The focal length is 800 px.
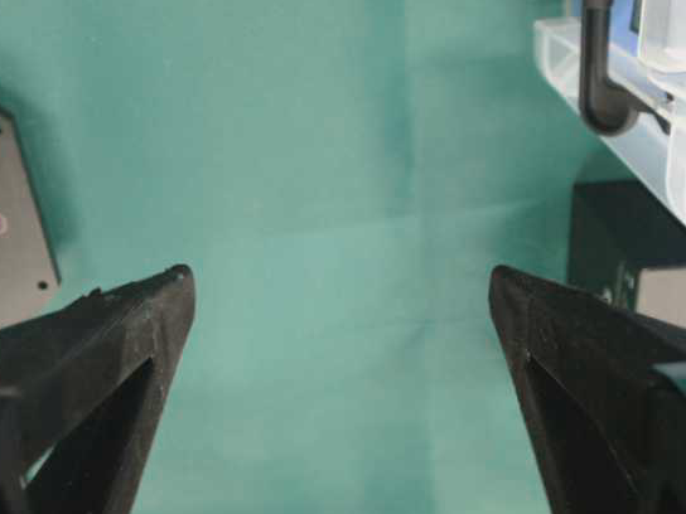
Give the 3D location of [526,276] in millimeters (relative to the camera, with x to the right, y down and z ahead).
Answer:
(35, 4, 155)

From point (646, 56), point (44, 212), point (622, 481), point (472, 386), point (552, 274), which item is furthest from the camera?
point (472, 386)

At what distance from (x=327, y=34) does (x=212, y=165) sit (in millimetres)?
82

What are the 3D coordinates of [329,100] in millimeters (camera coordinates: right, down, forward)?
(-6, -73, 371)

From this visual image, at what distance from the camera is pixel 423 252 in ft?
1.360

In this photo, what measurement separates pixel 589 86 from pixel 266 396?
0.839 ft

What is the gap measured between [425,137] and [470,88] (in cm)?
3.1

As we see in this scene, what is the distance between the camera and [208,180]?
385 millimetres

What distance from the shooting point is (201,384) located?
44.3cm

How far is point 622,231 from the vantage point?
0.362 m

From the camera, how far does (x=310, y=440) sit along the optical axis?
0.469 meters

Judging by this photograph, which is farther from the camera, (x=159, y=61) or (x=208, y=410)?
(x=208, y=410)

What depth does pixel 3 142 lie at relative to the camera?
1.138 ft

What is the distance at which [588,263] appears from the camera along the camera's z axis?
0.393 metres

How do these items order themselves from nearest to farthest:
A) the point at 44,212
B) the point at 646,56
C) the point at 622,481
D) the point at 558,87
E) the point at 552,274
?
the point at 622,481
the point at 646,56
the point at 558,87
the point at 44,212
the point at 552,274

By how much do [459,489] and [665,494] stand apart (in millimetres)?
417

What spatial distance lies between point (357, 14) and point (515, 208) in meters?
0.127

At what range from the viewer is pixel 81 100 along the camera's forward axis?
361 millimetres

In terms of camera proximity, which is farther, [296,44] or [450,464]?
[450,464]

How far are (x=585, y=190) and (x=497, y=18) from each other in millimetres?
99

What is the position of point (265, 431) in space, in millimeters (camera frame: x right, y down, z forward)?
(-45, 101, 463)

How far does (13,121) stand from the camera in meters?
0.349
